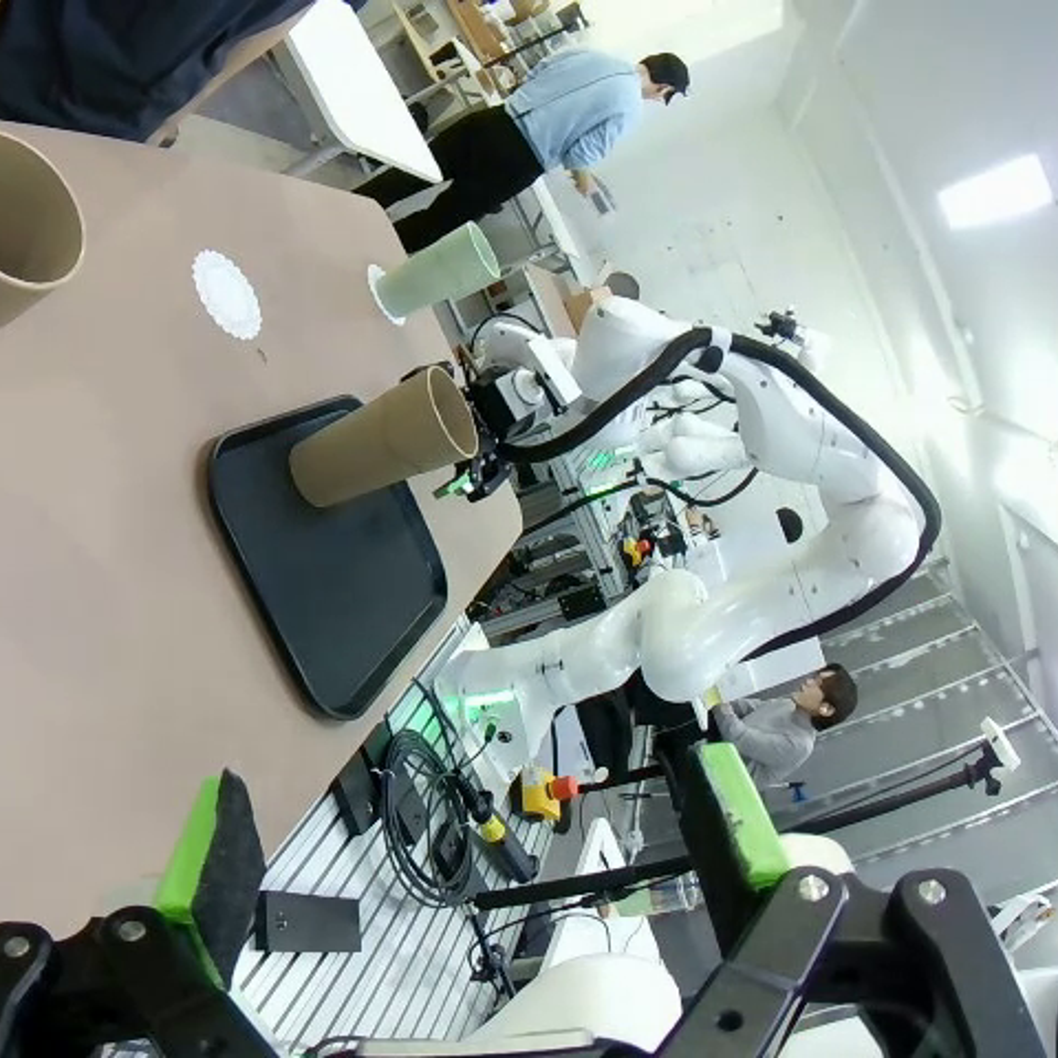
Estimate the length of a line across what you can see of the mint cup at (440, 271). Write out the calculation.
Physical size ≈ 17.2 cm
Edges: (378, 301), (490, 249)
Apparent size = sqrt((490 - 378)^2 + (301 - 249)^2) = 123 px
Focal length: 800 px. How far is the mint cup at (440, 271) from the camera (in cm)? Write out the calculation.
Depth = focal length * physical size / apparent size = 800 * 17.2 / 123 = 111.9 cm
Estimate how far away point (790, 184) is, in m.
4.191
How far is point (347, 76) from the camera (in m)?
1.412
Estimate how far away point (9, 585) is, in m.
0.419
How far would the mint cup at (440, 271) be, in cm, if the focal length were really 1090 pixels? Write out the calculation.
Depth = focal length * physical size / apparent size = 1090 * 17.2 / 123 = 152.4 cm
